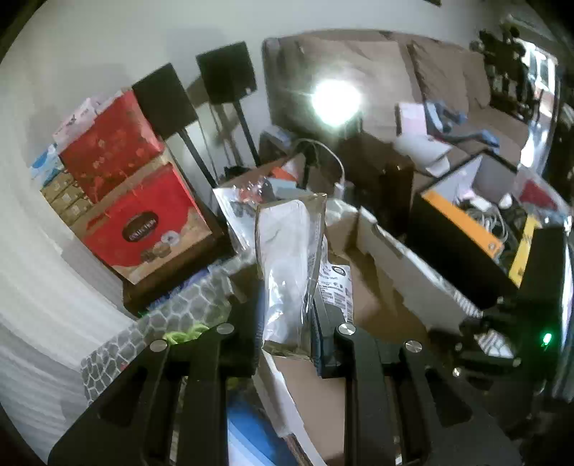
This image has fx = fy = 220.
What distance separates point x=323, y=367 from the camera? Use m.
0.066 m
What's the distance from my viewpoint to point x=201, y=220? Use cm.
61.5 cm
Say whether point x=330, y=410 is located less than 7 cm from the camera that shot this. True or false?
false
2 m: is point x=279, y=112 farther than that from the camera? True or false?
false
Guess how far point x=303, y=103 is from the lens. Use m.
0.737 m
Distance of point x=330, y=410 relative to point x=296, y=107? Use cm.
91.0 cm
